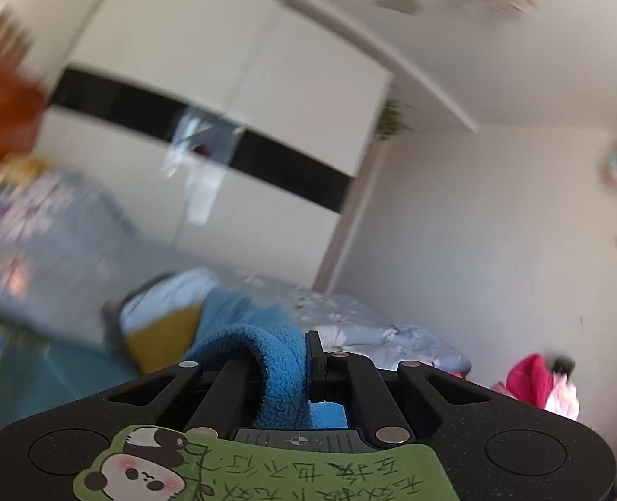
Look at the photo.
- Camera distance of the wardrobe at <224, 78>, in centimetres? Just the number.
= 174
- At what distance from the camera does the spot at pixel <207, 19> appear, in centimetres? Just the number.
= 157
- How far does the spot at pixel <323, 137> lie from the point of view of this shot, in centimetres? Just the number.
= 212
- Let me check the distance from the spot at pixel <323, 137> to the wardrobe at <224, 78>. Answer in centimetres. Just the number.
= 78
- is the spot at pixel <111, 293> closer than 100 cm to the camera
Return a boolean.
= True
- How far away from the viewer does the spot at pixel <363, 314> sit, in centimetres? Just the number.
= 177
